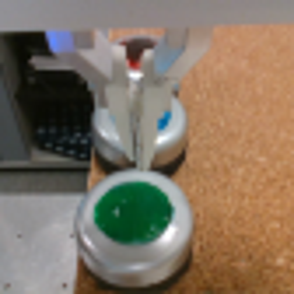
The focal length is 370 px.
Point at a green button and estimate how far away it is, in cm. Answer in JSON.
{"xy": [131, 211], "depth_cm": 20.7}
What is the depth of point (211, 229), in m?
0.245
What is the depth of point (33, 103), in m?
1.901
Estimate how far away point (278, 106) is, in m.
0.327
